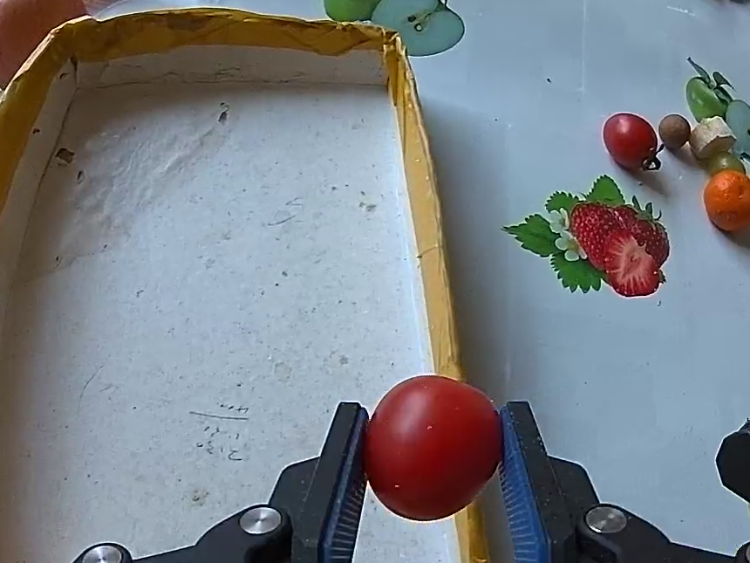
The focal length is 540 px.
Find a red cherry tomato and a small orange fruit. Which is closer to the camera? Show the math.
Red cherry tomato: pixel (431, 433), depth ~ 10.6 cm
Small orange fruit: pixel (731, 196), depth ~ 27.4 cm
Comparison: 10.6 < 27.4
Closer: red cherry tomato
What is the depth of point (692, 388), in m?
0.23
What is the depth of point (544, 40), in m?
0.33
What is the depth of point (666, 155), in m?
0.31
